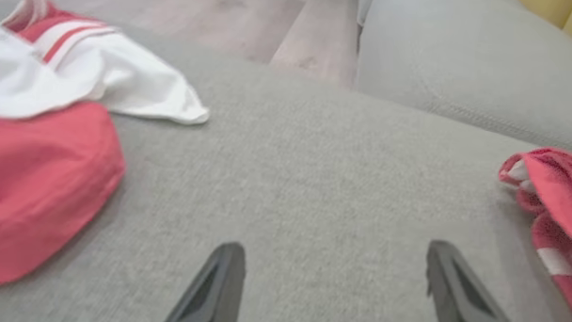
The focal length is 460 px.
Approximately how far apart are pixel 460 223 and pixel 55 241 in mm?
192

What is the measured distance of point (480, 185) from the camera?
0.936 feet

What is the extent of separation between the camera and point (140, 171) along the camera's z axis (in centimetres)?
22.6

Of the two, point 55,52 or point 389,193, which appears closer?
point 389,193

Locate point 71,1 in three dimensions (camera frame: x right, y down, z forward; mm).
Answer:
(-640, -476, 1515)

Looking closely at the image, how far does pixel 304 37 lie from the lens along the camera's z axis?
1807mm

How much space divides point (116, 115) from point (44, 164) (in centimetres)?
8.5

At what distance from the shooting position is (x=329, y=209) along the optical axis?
0.754 ft

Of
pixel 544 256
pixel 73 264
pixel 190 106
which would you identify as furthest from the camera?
pixel 190 106

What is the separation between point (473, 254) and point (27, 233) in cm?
19.3

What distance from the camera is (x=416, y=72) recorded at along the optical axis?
674mm

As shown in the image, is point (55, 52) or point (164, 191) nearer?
point (164, 191)

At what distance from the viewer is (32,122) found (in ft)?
0.668

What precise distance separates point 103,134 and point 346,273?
12.1 cm

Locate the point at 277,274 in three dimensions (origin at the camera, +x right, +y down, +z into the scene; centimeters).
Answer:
(-0.4, 4.7, 18.7)

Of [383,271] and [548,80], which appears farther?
[548,80]

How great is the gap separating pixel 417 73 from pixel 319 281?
0.541 m

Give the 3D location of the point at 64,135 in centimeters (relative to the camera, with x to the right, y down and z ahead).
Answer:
(-8.8, -1.0, 19.6)

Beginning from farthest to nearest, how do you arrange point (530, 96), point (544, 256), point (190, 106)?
point (530, 96) > point (190, 106) > point (544, 256)

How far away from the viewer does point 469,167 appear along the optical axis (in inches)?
12.07

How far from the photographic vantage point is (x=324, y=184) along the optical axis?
0.249 meters

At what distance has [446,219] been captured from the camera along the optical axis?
0.243 metres

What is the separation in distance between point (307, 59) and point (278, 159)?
54.30 inches
